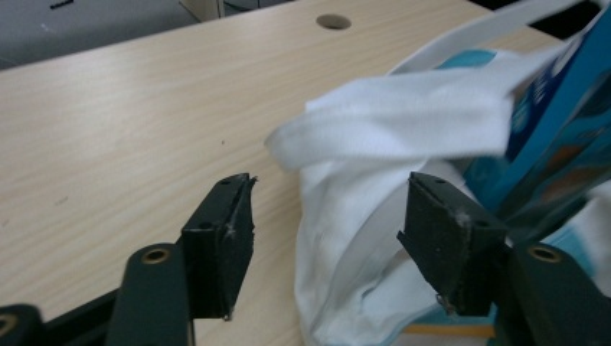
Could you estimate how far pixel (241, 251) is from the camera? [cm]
Approximately 8.6 cm.
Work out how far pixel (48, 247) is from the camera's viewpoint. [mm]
Roughly 201 mm from the viewpoint.
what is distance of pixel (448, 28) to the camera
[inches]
18.2 in.
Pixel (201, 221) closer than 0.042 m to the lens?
no
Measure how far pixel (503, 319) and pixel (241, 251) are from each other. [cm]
Just about 6.3 cm.
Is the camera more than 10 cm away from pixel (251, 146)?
yes
